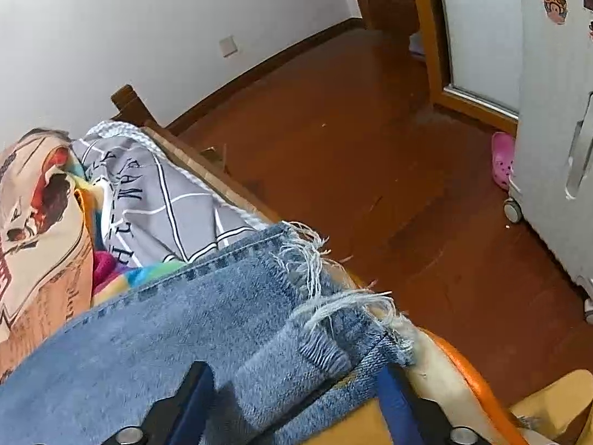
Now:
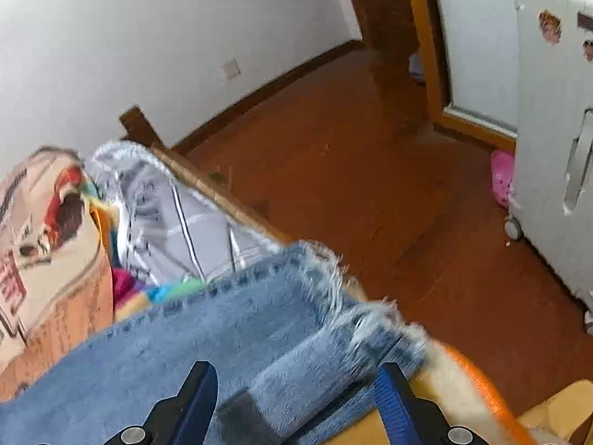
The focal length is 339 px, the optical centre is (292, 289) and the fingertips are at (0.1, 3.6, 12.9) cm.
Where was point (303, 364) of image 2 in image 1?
[277, 356]
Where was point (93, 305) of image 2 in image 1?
[73, 289]
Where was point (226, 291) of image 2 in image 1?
[203, 274]
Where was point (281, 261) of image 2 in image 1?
[262, 243]
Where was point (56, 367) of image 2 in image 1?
[36, 353]
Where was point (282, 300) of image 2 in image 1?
[255, 285]
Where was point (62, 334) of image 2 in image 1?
[43, 320]
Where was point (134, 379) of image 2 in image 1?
[104, 367]
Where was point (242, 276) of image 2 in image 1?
[220, 258]
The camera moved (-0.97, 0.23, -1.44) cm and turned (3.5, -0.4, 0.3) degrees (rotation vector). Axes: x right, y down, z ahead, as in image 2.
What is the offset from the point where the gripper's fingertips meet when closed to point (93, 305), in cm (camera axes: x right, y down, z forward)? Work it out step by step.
In image 1: (73, 289)
Lens distortion: too large to triangulate
Depth ≈ 26.3 cm
Right of the camera ≈ -17.7 cm
Down from the camera ≈ 1.4 cm
Offset = (right, down, depth) - fingertips = (-17.7, 1.4, 26.3) - (0.1, 3.6, 12.9) = (-17.8, -2.2, 13.4) cm
Between the fingers? no
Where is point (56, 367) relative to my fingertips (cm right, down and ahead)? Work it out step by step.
In image 1: (36, 353)
Lens distortion: too large to triangulate
Depth ≈ 18.9 cm
Right of the camera ≈ -16.5 cm
Down from the camera ≈ 5.4 cm
Offset = (right, down, depth) - fingertips = (-16.5, 5.4, 18.9) - (0.1, 3.6, 12.9) = (-16.6, 1.8, 6.0) cm
Between the fingers? no
